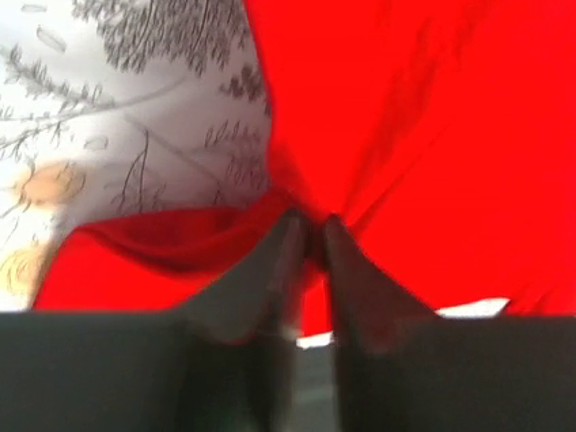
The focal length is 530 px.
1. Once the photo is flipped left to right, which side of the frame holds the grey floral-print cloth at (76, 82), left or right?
right
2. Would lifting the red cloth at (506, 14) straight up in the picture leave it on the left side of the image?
no
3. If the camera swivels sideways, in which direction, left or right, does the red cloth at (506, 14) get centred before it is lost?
right
